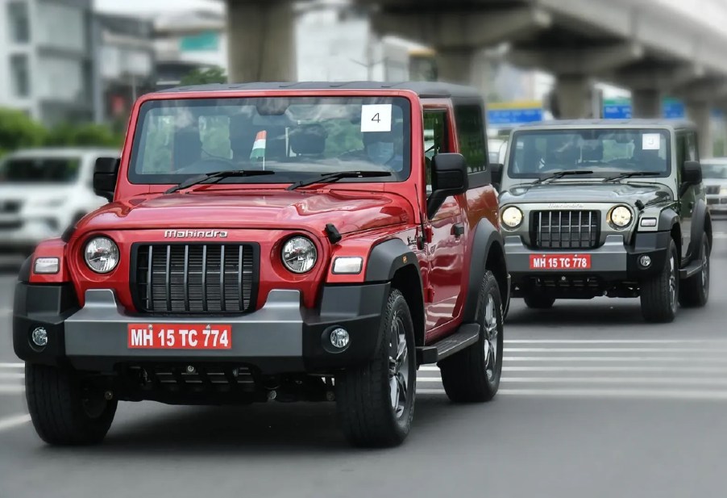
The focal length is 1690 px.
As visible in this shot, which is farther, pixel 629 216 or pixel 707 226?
pixel 707 226

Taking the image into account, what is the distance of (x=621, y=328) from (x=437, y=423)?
6.20 meters

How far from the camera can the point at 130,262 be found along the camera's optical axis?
7.59 m

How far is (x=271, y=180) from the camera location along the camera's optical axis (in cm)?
853

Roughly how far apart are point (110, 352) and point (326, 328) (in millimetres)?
970

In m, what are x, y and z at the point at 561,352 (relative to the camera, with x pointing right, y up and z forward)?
(1.49, -0.78, 12.70)

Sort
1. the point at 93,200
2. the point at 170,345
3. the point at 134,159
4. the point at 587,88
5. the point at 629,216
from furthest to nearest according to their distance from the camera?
the point at 587,88
the point at 93,200
the point at 629,216
the point at 134,159
the point at 170,345

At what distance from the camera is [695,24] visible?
74438 mm

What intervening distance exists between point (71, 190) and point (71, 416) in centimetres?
1712

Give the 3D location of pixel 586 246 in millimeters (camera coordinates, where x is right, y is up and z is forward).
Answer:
(1941, 21, 14727)

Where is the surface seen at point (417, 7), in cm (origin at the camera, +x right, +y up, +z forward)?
(170, 766, 5372)

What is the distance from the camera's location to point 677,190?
1554 cm

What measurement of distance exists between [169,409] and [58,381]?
185 cm

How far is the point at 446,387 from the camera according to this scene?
9703mm

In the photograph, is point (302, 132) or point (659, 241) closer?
point (302, 132)

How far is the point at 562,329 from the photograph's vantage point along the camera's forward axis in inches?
580

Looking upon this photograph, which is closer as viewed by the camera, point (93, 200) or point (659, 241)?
point (659, 241)

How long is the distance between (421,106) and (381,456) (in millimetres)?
2084

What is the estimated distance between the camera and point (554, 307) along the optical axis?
17.5 m

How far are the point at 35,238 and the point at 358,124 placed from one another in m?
16.0

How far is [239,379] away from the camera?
25.0ft

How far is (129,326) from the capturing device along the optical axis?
7465mm

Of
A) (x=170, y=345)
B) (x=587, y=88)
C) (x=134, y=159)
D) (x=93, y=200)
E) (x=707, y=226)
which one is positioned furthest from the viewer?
(x=587, y=88)
